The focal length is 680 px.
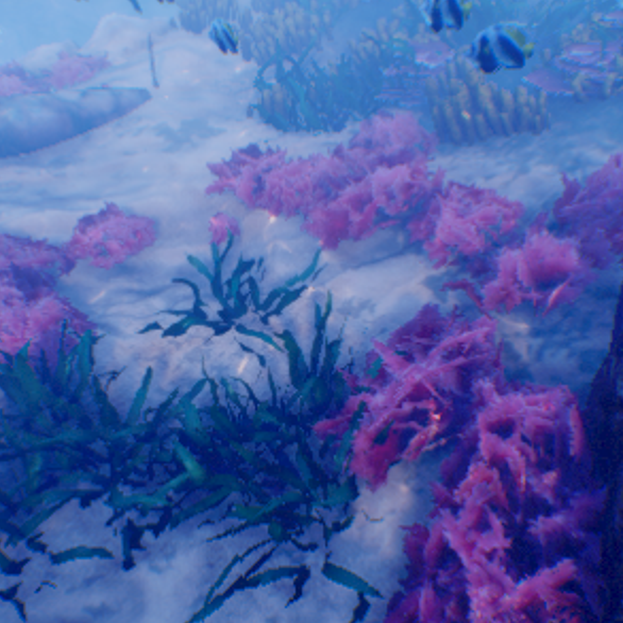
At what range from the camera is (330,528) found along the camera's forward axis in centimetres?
515

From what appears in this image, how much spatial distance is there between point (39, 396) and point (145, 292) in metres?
2.32

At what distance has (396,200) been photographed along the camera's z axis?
8261 mm

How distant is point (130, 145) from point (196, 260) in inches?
188

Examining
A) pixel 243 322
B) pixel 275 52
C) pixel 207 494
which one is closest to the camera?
pixel 207 494

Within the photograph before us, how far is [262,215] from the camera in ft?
30.4

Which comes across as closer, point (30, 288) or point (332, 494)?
point (332, 494)

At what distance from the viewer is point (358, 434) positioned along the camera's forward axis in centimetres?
552

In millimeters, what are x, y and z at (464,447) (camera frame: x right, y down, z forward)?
(1167, 1073, 5391)

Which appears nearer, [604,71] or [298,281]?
[298,281]

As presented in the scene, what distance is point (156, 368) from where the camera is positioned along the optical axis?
6949 millimetres

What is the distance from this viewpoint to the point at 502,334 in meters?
6.46

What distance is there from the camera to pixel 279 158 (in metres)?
9.86

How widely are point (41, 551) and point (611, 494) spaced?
425cm

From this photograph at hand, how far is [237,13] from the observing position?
631 inches

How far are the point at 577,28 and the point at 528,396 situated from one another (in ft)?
26.4

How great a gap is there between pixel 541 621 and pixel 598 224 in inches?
145

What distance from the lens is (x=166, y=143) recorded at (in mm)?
11630

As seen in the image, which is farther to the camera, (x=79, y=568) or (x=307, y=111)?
(x=307, y=111)

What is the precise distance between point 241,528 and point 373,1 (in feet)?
41.2

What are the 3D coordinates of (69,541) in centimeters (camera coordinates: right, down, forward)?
(-201, 189, 535)

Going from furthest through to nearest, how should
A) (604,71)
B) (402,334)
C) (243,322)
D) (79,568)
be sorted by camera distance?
1. (604,71)
2. (243,322)
3. (402,334)
4. (79,568)

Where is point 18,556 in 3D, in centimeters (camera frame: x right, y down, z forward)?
(-239, 198, 523)
